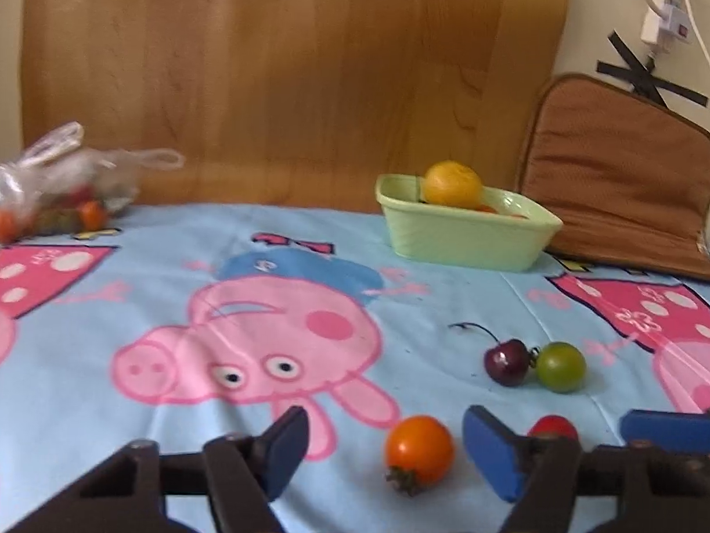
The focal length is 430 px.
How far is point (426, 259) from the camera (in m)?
0.391
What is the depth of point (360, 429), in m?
0.200
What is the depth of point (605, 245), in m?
0.498
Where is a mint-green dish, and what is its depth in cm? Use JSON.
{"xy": [503, 241], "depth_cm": 37.2}
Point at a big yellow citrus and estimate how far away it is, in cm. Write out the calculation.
Pixel: (451, 183)
Edge pixels: (423, 181), (481, 187)
Apparent size = sqrt((481 - 423)^2 + (187 - 181)^2) = 58 px
Real size: about 6.5 cm
Distance = focal length * real size / apparent size = 430 * 6.5 / 58 = 48.2 cm
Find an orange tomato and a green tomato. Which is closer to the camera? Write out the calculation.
Orange tomato: at (418, 446), depth: about 16.9 cm
Green tomato: at (561, 367), depth: about 23.1 cm
Comparison: 16.9 < 23.1
Closer to the camera: orange tomato
